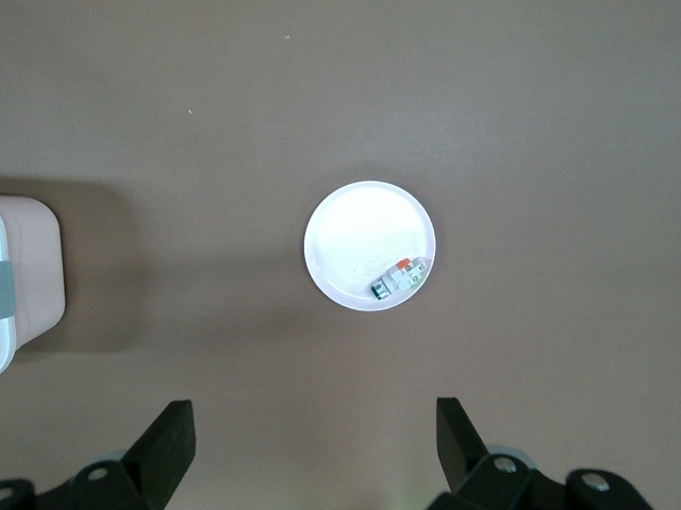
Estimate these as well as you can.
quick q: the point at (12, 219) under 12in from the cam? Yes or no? No.
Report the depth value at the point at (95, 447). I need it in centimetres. Somewhere near 65cm.
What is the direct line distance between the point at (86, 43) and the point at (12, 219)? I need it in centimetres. I get 26cm.
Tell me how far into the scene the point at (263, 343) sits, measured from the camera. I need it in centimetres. 62cm from the camera.
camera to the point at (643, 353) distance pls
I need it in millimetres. I'd say 622mm.
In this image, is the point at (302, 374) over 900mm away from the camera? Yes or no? No.
